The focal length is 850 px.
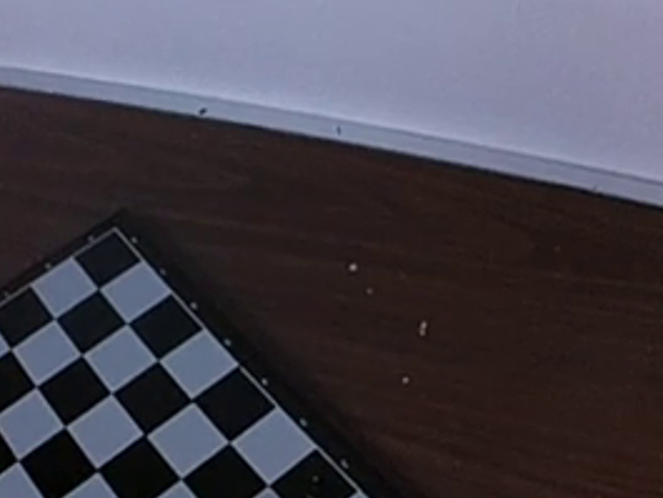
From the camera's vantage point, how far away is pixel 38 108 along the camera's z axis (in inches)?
23.77

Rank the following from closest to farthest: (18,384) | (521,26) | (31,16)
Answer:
(18,384) < (521,26) < (31,16)

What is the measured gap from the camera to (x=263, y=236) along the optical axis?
0.526m

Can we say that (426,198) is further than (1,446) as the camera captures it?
Yes

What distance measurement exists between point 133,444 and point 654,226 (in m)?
0.348

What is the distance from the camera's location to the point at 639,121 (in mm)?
524

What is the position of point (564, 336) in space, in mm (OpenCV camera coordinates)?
(134, 51, 477)

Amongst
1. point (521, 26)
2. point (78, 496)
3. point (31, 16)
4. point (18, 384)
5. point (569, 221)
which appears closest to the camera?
point (78, 496)

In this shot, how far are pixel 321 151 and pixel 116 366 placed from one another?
20.7cm

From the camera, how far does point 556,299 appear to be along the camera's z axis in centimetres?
49.4

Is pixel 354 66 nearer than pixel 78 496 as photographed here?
No

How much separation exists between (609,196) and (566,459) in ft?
0.636

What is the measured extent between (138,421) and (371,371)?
130 mm

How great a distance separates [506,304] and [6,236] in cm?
32.2

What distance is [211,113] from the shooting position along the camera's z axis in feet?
1.951

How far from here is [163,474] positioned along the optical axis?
41.6cm

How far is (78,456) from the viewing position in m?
0.422

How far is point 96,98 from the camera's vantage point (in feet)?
2.001

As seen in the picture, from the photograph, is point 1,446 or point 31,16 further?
point 31,16

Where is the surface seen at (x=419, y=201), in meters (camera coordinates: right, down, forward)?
(0.056, -0.030, 0.541)

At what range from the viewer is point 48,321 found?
47.2cm

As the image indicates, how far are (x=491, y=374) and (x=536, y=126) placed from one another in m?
0.183

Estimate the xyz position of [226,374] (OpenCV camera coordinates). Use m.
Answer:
(-0.057, 0.067, 0.451)
